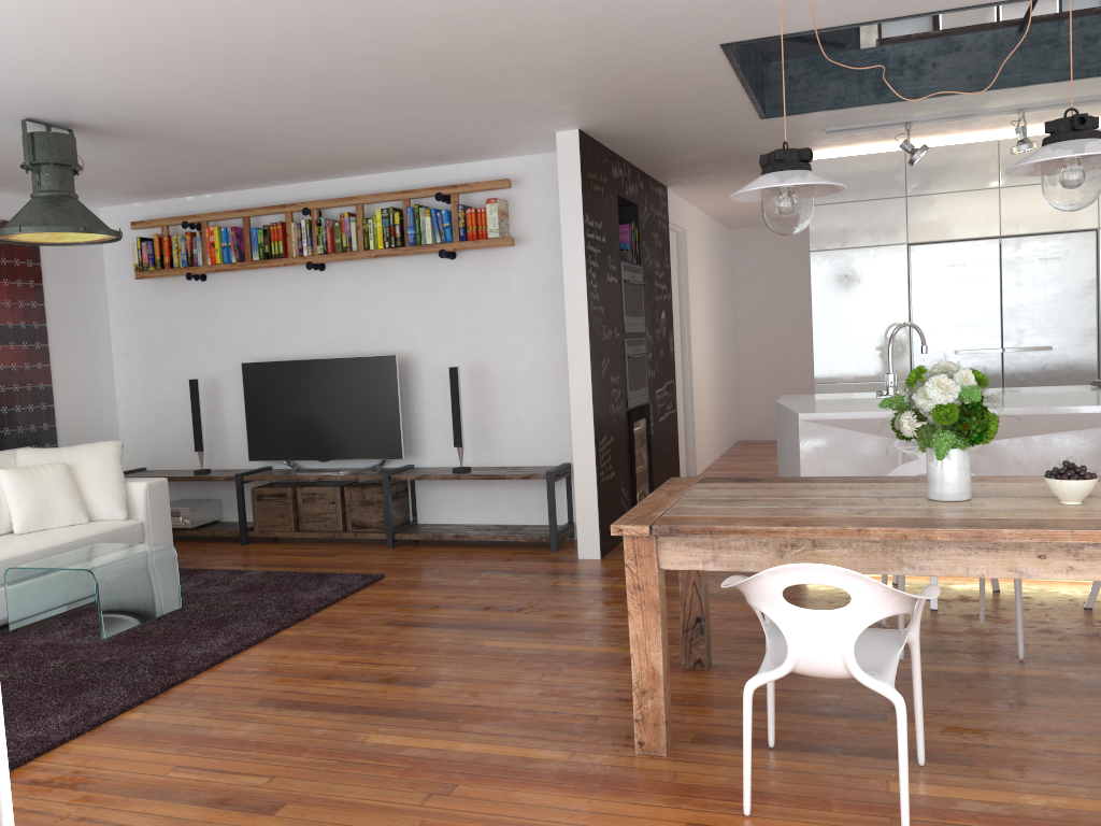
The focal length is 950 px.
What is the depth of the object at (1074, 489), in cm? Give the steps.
Edge pixels: (1044, 481), (1097, 481)
Physical size ≈ 15.8 cm
Apparent size = 1097 - 1044 = 53 px
Depth = focal length × physical size / apparent size = 950 × 15.8 / 53 = 283.2 cm
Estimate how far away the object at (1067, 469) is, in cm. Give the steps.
Edge pixels: (1044, 474), (1097, 474)
Physical size ≈ 16.0 cm
Apparent size = 1097 - 1044 = 53 px
Depth = focal length × physical size / apparent size = 950 × 16.0 / 53 = 286.8 cm
